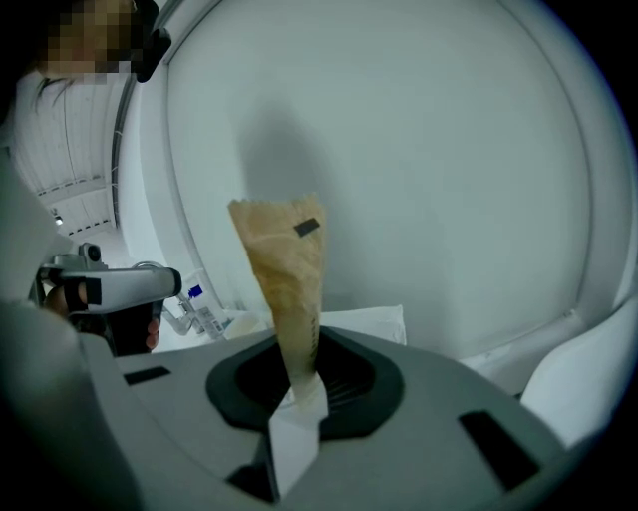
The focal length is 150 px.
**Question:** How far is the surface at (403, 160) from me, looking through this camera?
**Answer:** around 232mm

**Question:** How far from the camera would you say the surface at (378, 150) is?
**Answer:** around 241mm

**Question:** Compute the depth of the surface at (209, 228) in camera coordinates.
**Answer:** around 491mm

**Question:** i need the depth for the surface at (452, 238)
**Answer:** around 241mm

